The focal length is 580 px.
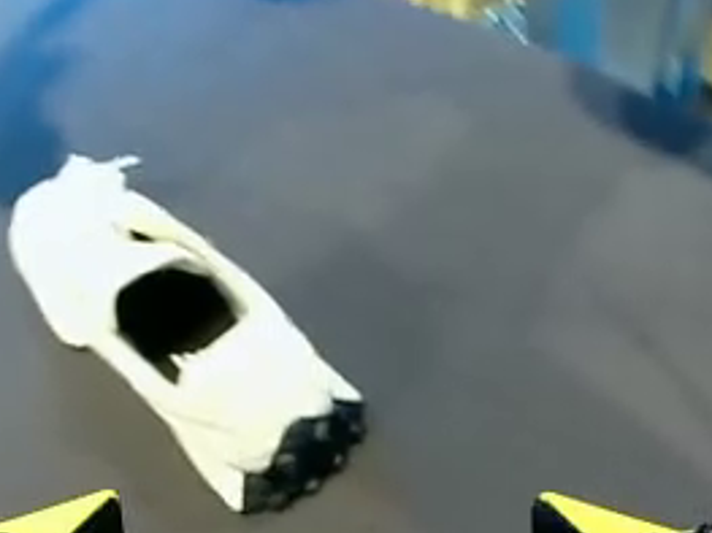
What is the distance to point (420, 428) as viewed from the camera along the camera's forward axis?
11.78 inches

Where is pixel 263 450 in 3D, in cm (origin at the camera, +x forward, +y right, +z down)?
(22.9, -3.8, 7.7)

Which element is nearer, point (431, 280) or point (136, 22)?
point (431, 280)

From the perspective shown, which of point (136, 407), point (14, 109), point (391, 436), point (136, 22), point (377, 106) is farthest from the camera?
point (136, 22)

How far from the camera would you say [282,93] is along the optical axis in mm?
480

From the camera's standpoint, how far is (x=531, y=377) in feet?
1.010

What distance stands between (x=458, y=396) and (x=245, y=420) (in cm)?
13.3

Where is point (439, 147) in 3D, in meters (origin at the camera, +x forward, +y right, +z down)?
(0.420, 0.063, -0.089)

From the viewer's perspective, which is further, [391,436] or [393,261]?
[393,261]

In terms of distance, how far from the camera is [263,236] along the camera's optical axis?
1.276 ft

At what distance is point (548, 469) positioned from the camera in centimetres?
27.7

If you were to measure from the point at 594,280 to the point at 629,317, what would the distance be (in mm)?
34

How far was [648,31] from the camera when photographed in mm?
690

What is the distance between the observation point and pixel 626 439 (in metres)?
0.279

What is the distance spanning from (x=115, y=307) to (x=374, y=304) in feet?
0.524

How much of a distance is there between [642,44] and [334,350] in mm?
679

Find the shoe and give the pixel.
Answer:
[177,334]

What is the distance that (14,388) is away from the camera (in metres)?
0.340
